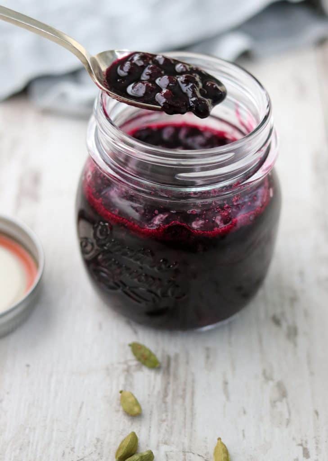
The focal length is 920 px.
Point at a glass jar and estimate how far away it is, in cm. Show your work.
Location: (180, 206)
Opposite edges: (148, 323), (221, 61)
Size in pixels = sqrt((221 - 148)^2 + (323 - 61)^2) = 272 px
Physical size ≈ 11.0 cm
Distance from the camera = focal length * physical size / size in pixels = 920 * 11.0 / 272 = 37.2 cm
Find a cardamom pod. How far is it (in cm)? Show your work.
Location: (145, 355)
Opposite edges: (131, 343), (157, 366)
Size in pixels = sqrt((157 - 131)^2 + (366 - 343)^2) = 35 px
Physical size ≈ 1.5 cm
Distance from the camera = focal length * physical size / size in pixels = 920 * 1.5 / 35 = 39.4 cm
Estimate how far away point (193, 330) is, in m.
0.410
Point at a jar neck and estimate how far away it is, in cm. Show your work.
Location: (190, 164)
Opposite edges: (92, 154), (272, 127)
Size in pixels = sqrt((272 - 92)^2 + (154 - 127)^2) = 182 px
Physical size ≈ 7.3 cm
Distance from the camera = focal length * physical size / size in pixels = 920 * 7.3 / 182 = 36.9 cm
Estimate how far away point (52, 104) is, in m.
0.521
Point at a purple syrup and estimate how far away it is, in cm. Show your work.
Location: (176, 243)
Opposite edges: (78, 231), (270, 255)
Size in pixels = sqrt((270 - 78)^2 + (255 - 231)^2) = 193 px
Physical size ≈ 7.9 cm
Distance from the camera = focal length * physical size / size in pixels = 920 * 7.9 / 193 = 37.7 cm
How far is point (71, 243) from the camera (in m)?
0.451
